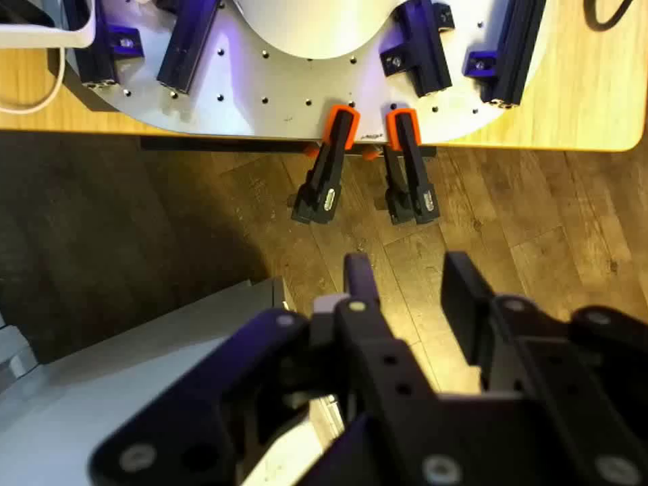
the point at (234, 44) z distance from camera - 355 millimetres.
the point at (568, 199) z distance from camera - 1368 millimetres.
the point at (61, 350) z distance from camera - 1183 millimetres.
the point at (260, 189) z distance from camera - 1215 millimetres.
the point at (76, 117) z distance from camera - 391 millimetres.
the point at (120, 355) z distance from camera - 949 millimetres.
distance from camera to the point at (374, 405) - 86 millimetres.
